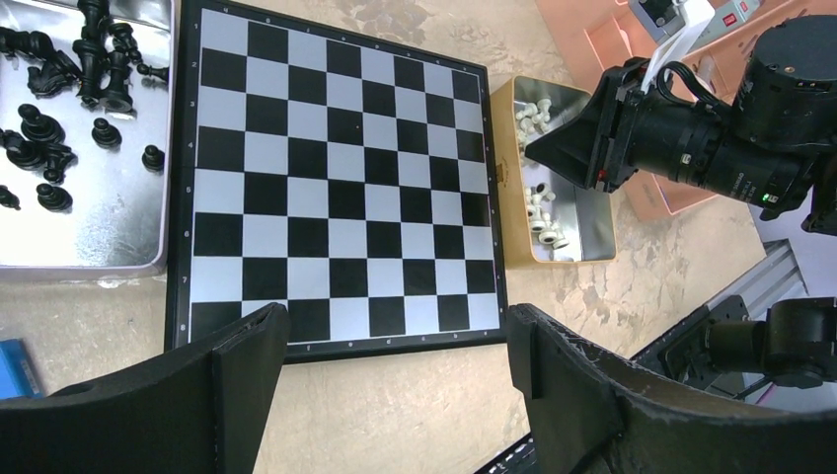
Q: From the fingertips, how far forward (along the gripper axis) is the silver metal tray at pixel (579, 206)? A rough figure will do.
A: It's 0.27 metres.
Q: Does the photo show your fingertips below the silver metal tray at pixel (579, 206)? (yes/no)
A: Yes.
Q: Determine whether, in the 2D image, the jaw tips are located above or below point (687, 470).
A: In the 2D image, the jaw tips are above point (687, 470).
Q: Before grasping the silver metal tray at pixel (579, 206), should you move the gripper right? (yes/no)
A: yes
